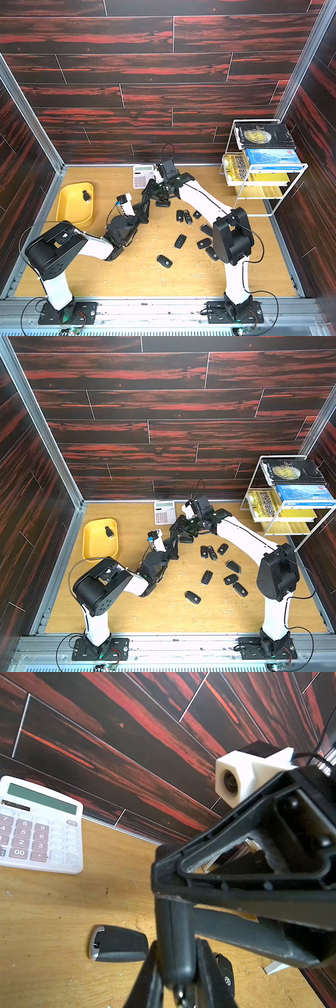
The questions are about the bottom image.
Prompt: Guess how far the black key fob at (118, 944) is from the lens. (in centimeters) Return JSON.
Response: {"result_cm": 23.5}

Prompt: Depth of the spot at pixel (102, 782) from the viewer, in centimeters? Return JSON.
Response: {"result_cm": 43.2}

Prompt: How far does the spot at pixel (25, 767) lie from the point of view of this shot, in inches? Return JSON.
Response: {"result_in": 14.6}

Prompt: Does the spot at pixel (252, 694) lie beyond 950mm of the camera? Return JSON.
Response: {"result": false}

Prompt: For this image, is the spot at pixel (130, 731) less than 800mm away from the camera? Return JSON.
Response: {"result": true}

